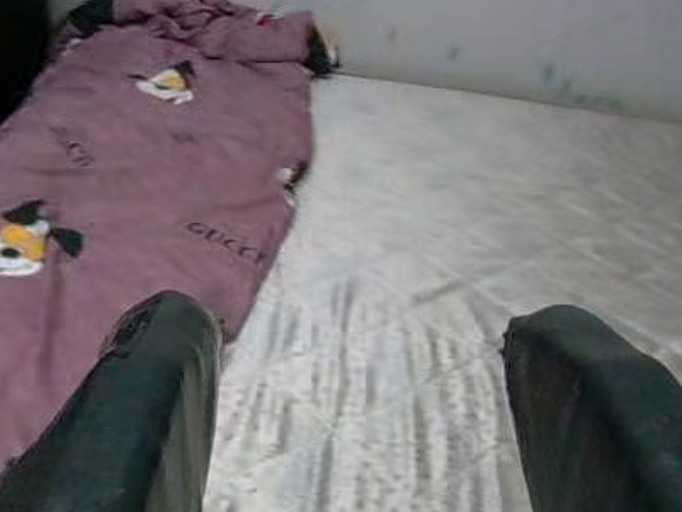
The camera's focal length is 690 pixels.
> Could you estimate how far the spot at pixel 638,266 is from the camera?
34.5 in
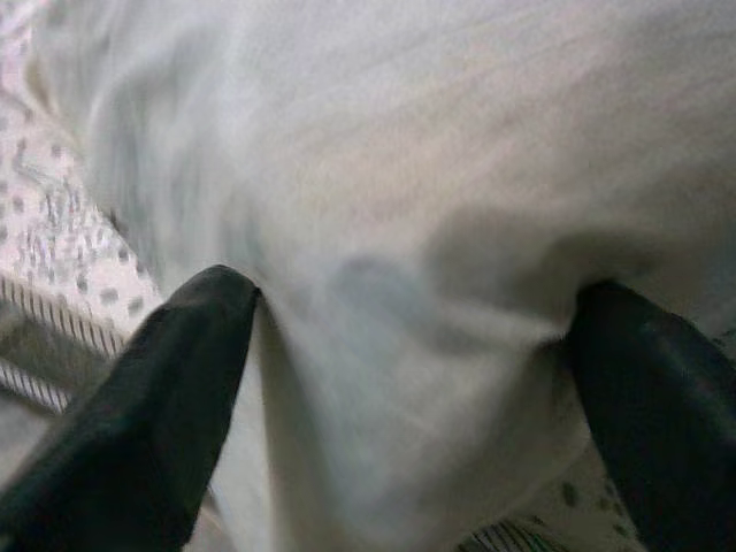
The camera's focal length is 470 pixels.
> Could you estimate how far the spot at pixel 595,253 is from the camera?
2.8 in
